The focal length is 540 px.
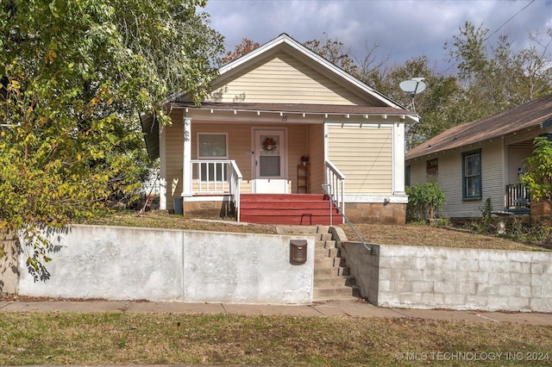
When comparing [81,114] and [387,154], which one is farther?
[387,154]

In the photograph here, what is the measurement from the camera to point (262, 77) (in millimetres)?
15086

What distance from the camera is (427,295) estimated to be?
29.0 feet

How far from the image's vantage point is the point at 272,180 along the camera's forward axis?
15453mm

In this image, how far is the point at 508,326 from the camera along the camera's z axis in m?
7.66

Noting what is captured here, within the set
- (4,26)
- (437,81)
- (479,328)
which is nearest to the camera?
(479,328)

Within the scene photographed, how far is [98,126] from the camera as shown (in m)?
8.13

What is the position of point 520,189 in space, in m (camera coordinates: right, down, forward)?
(7.46, 0.17, 16.34)

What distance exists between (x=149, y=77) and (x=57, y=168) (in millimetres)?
3514

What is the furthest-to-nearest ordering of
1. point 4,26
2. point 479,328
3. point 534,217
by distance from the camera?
point 534,217 > point 4,26 > point 479,328

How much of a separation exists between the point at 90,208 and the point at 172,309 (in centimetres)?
215

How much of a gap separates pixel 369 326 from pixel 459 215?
45.6 ft

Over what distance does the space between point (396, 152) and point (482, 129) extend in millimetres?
6905

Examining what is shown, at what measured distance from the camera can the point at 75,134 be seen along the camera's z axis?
8.75m

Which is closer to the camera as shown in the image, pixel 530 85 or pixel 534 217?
pixel 534 217

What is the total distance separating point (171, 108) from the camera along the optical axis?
13.2m

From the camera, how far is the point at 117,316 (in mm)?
6805

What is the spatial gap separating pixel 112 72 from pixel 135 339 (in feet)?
22.4

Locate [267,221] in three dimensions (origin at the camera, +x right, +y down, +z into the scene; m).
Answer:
(-0.19, 0.91, 12.65)

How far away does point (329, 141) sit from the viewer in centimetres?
1444

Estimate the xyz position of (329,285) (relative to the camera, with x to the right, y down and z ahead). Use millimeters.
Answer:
(935, 1802, 9438)

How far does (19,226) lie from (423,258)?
6212mm

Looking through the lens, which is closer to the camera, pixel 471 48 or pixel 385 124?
pixel 385 124
